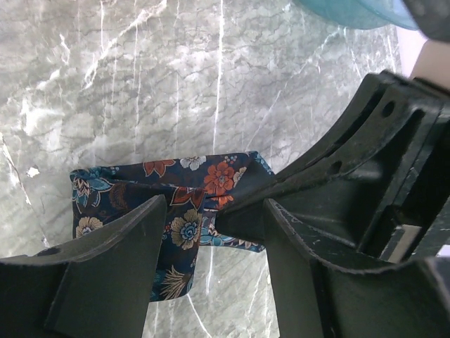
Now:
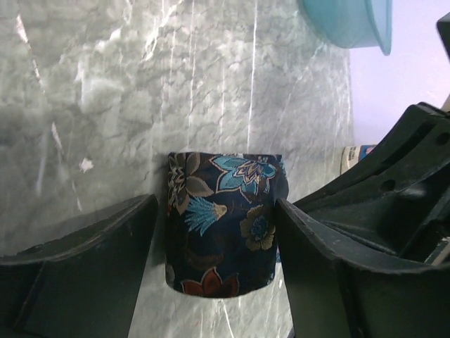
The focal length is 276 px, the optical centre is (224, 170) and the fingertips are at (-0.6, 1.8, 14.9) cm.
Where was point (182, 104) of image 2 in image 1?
[127, 118]
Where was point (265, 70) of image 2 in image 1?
[238, 73]
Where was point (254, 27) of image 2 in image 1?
[219, 35]
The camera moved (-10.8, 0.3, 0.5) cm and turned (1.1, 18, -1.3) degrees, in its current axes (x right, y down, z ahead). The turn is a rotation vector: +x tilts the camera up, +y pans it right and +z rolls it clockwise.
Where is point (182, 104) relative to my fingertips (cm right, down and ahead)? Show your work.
Match in image 1: (127, 118)
Lens distortion: small
Without the rotation = (127, 118) rotated by (-1.1, -18, 1.3) degrees = (15, 111)
Shift in x = 15 - 182 = -167 px
Pixels from centre = 15 - 224 = -209 px
Depth = (focal length × move right - pixels from centre × move ahead) / shift = (276 × (-10.8) - (-209) × 0.5) / (-167) = (-2980.8 - (-104.5)) / (-167) = -2876.3 / (-167) = 17.2 cm
Right of the camera = (x - centre x) × depth / focal length = (182 - 224) × 17.2 / 276 = -2.6 cm
Down from the camera = (y - centre y) × depth / focal length = (104 - 170) × 17.2 / 276 = -4.1 cm
From the fingertips = (right, down, depth) - fingertips = (-2.6, -4.1, 17.2) - (-0.6, 1.8, 14.9) = (-2.0, -5.9, 2.3) cm
Between the fingers? no
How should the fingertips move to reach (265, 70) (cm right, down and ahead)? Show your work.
Match in image 1: (238, 73)
Lens distortion: small
Without the rotation = (238, 73) rotated by (-1.1, -18, 1.3) degrees = (152, 75)
Shift in x = 152 - 265 = -113 px
Pixels from centre = 152 - 224 = -72 px
Depth = (focal length × move right - pixels from centre × move ahead) / shift = (276 × (-10.8) - (-72) × 0.5) / (-113) = (-2980.8 - (-36)) / (-113) = -2944.8 / (-113) = 26.1 cm
Right of the camera = (x - centre x) × depth / focal length = (265 - 224) × 26.1 / 276 = 3.9 cm
Down from the camera = (y - centre y) × depth / focal length = (70 - 170) × 26.1 / 276 = -9.5 cm
From the fingertips = (right, down, depth) - fingertips = (3.9, -9.5, 26.1) - (-0.6, 1.8, 14.9) = (4.5, -11.3, 11.2) cm
Between the fingers? no
